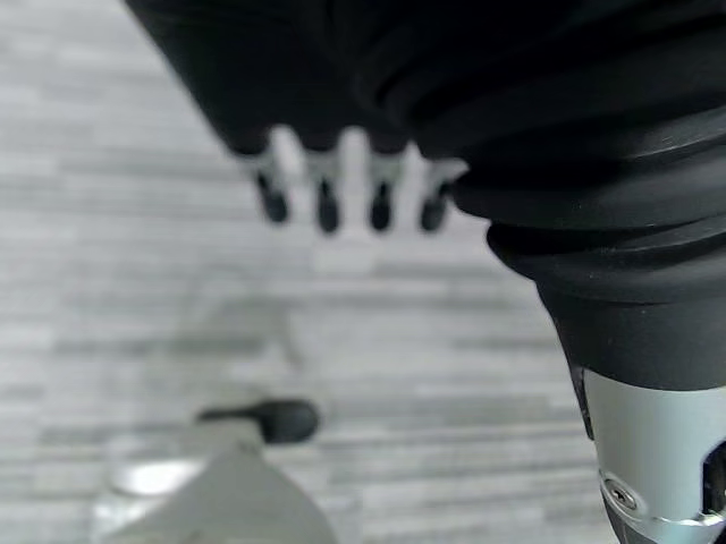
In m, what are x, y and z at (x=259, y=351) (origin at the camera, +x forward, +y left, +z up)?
(0.565, 0.177, -0.095)

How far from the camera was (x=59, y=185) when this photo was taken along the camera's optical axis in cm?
55.1

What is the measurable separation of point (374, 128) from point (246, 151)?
43 mm

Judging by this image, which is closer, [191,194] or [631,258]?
[631,258]

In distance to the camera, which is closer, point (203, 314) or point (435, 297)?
point (203, 314)

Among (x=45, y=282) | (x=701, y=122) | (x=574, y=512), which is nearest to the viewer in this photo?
(x=701, y=122)

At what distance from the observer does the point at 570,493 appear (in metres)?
0.612

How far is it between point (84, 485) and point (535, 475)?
69.7 centimetres

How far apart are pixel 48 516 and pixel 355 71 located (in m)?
0.713

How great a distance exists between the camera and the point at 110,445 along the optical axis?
0.518 meters

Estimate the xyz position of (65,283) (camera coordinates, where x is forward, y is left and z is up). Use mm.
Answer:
(535, 459, 13)

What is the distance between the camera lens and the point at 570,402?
0.636 metres

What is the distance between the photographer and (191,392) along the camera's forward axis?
0.542m

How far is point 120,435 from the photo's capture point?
52.1cm

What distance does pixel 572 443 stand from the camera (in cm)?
62.3

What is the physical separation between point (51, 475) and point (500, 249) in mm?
685

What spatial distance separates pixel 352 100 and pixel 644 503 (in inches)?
7.88

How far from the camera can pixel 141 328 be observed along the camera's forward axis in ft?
1.783

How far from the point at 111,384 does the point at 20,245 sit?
25.2 cm

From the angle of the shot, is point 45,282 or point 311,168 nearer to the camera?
point 311,168

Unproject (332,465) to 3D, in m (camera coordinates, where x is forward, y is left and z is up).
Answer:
(0.558, 0.059, -0.271)

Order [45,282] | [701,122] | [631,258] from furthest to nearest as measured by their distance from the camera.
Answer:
[45,282] → [631,258] → [701,122]

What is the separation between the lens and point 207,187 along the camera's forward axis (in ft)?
1.917
